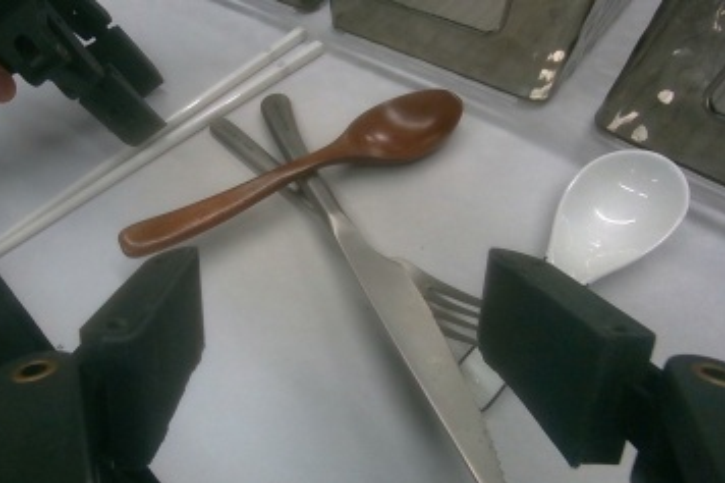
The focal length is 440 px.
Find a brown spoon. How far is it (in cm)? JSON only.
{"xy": [398, 131], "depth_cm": 22.0}
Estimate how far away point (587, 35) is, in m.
0.224
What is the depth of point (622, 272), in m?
0.185
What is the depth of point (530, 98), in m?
0.239
